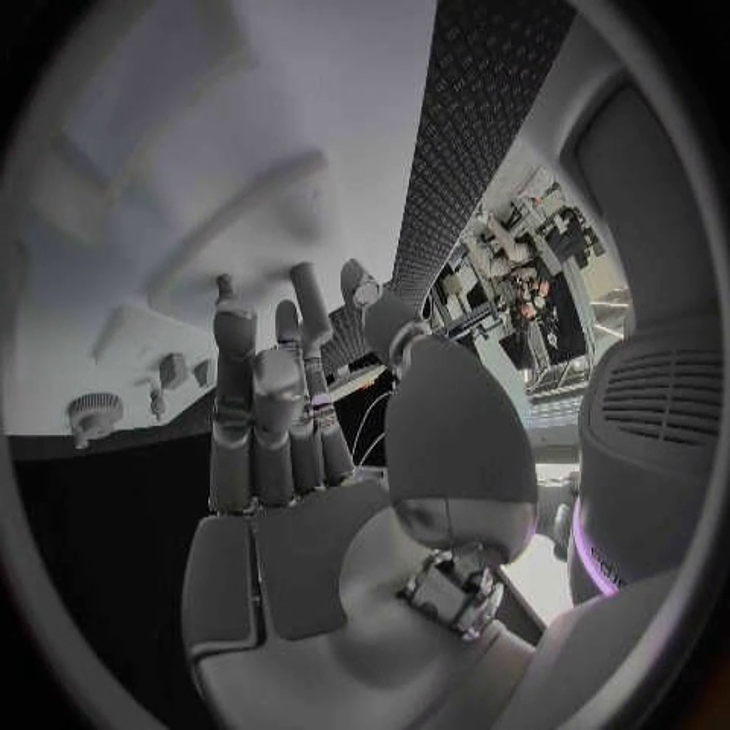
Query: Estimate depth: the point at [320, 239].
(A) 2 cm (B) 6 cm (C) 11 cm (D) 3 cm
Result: C
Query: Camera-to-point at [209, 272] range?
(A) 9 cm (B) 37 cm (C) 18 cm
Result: A
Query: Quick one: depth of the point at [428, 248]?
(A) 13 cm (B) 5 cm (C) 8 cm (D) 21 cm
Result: D
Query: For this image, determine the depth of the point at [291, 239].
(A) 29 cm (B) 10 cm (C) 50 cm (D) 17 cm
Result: B
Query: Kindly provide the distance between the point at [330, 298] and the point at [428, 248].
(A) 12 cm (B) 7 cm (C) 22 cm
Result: A
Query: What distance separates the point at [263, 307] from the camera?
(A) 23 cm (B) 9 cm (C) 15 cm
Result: C
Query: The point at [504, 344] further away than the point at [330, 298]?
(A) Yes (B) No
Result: A
